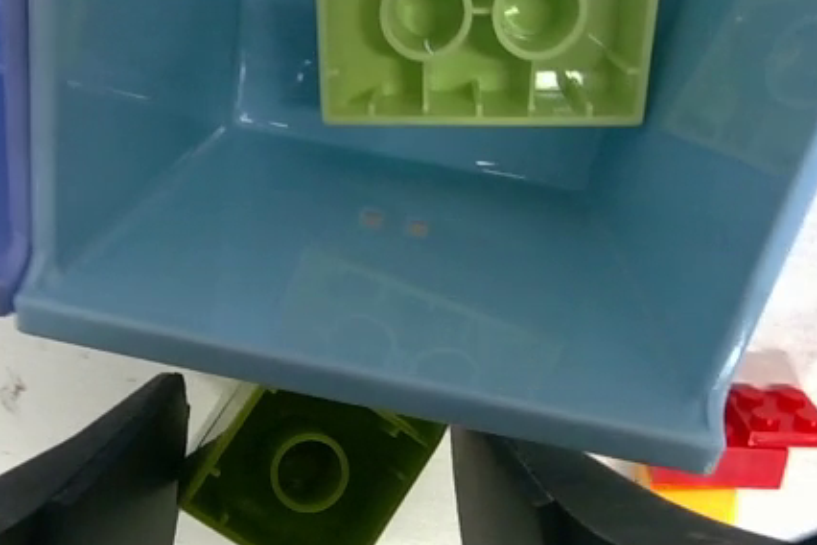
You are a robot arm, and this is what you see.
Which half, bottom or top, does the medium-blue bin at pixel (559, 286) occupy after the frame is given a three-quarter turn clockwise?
Top.

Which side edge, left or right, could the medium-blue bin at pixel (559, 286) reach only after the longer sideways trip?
Left.

